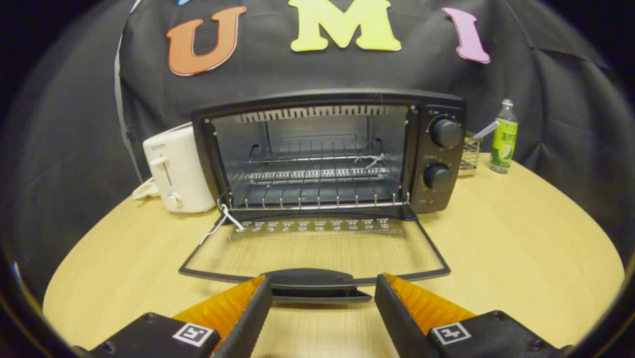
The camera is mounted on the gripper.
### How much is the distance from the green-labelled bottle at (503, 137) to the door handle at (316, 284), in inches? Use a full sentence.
Taking depth into account, the green-labelled bottle at (503, 137) and the door handle at (316, 284) are 20.8 inches apart.

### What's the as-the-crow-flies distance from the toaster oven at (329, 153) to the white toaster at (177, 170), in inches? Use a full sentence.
A string stretched from the toaster oven at (329, 153) to the white toaster at (177, 170) would measure 10.9 inches.

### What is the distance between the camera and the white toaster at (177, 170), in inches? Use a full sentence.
The range from the camera to the white toaster at (177, 170) is 11.6 inches.

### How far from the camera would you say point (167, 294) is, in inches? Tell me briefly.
The z-distance from the camera to point (167, 294) is 7.0 inches.

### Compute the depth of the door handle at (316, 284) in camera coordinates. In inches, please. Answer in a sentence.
The camera's distance to the door handle at (316, 284) comes out to 6.1 inches.

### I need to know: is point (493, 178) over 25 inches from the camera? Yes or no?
no

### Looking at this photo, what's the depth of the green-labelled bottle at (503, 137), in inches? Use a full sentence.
The green-labelled bottle at (503, 137) has a depth from the camera of 14.7 inches.

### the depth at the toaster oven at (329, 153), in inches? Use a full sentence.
From where the picture was taken, the toaster oven at (329, 153) is about 17.0 inches away.

